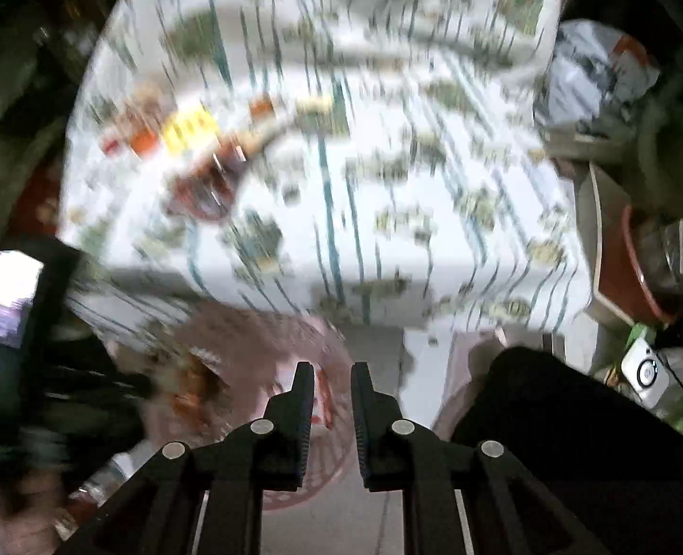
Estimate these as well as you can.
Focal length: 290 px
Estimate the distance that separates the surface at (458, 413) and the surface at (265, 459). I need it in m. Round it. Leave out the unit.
0.41
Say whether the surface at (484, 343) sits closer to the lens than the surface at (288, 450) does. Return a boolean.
False
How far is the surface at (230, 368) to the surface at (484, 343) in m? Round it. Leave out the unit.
0.43
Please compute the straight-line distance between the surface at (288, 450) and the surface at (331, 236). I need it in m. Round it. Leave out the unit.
0.16
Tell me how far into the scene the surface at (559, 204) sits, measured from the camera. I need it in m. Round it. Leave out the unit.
0.22
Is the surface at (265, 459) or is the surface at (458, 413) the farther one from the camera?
surface at (458, 413)
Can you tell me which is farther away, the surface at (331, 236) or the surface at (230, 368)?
surface at (230, 368)
